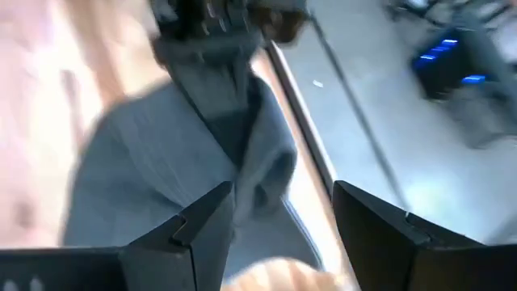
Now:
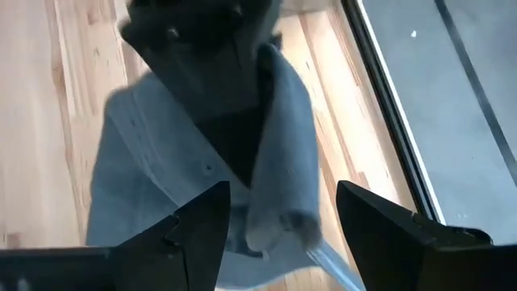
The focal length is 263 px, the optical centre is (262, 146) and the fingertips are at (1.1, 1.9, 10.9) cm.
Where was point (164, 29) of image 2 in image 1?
[194, 54]
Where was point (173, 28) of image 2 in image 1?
[200, 55]
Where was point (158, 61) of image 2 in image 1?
[184, 72]
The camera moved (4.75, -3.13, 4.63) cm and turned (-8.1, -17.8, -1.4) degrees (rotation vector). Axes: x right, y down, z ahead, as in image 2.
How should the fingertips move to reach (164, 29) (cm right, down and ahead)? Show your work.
Match in image 1: (194, 54)
Lens distortion: small
Corrected for the turn = (194, 54) rotated by (8.1, 17.8, 1.4) degrees = (279, 12)
Shift in x = 279 - 164 = 115 px
Pixels from centre = 279 - 262 = 17 px
Depth = (focal length * move right - pixels from centre * move ahead) / shift = (263 * 4.75 - 17 * 4.63) / 115 = (1249.25 - 78.71) / 115 = 1170.54 / 115 = 10.2 cm
Right of the camera = (x - centre x) * depth / focal length = (164 - 262) * 10.2 / 263 = -3.8 cm
Down from the camera = (y - centre y) * depth / focal length = (29 - 146) * 10.2 / 263 = -4.5 cm
Offset = (right, down, depth) - fingertips = (-3.8, -4.5, 10.2) - (1.1, 1.9, 10.9) = (-4.9, -6.4, -0.7) cm
Would closing now pinch that exact spot? no
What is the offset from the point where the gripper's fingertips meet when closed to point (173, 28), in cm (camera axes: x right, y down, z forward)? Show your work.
Match in image 1: (200, 55)
Lens distortion: small
Corrected for the turn = (200, 55) rotated by (8.1, 17.8, 1.4) degrees = (285, 13)
Shift in x = 285 - 173 = 112 px
Pixels from centre = 285 - 262 = 23 px
Depth = (focal length * move right - pixels from centre * move ahead) / shift = (263 * 4.75 - 23 * 4.63) / 112 = (1249.25 - 106.49) / 112 = 1142.76 / 112 = 10.2 cm
Right of the camera = (x - centre x) * depth / focal length = (173 - 262) * 10.2 / 263 = -3.5 cm
Down from the camera = (y - centre y) * depth / focal length = (28 - 146) * 10.2 / 263 = -4.6 cm
Offset = (right, down, depth) - fingertips = (-3.5, -4.6, 10.2) - (1.1, 1.9, 10.9) = (-4.6, -6.5, -0.7) cm
Would closing now pinch that exact spot? no
